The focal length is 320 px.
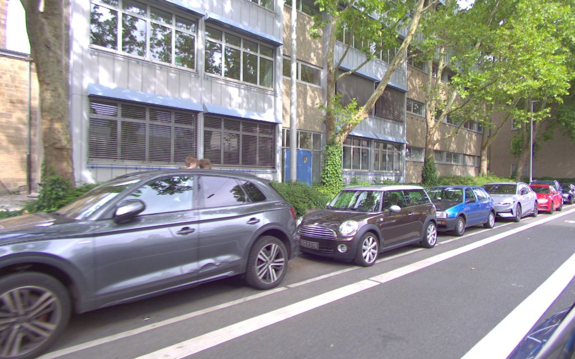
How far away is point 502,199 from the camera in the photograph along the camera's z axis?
497 inches

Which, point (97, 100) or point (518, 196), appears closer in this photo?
point (97, 100)

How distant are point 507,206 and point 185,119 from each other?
538 inches

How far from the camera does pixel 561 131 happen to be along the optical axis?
39643 millimetres

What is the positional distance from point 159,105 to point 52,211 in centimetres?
917

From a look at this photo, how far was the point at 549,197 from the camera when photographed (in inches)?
633

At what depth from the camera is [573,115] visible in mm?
29014

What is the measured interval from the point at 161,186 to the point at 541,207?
54.4ft

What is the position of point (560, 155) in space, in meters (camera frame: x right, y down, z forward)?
(32.57, -2.76, 39.79)

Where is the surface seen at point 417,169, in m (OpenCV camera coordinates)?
(10.88, -0.83, 27.49)

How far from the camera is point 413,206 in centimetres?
720

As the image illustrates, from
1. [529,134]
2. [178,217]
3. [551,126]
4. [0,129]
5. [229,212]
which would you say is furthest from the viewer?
[551,126]

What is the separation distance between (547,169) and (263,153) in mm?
41429

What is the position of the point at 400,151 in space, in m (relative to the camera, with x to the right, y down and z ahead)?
(8.63, -2.06, 25.03)

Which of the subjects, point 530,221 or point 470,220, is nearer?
point 470,220

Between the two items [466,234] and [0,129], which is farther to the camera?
[0,129]

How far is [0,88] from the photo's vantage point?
17.0 meters

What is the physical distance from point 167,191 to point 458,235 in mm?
8009

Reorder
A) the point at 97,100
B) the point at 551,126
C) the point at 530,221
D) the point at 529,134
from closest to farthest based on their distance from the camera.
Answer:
the point at 97,100 < the point at 530,221 < the point at 529,134 < the point at 551,126

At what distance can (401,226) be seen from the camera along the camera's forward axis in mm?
6601

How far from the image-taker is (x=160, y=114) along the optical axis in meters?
13.8

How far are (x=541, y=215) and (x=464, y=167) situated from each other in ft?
69.7

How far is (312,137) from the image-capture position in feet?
62.0
